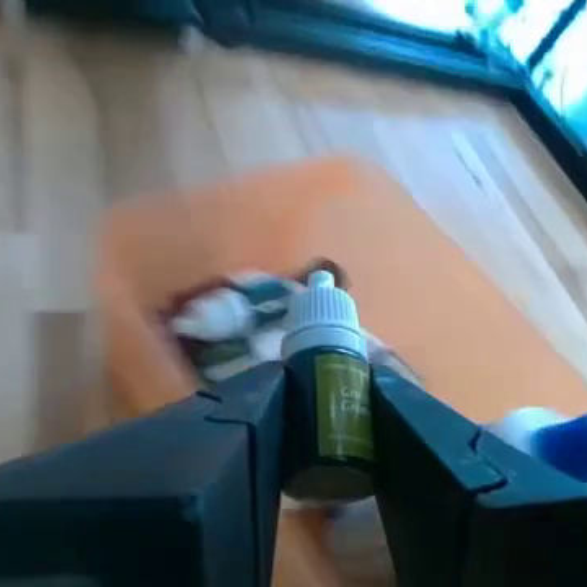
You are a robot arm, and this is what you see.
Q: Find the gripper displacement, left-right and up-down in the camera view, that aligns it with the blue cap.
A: Right 7.2 centimetres, then down 3.3 centimetres.
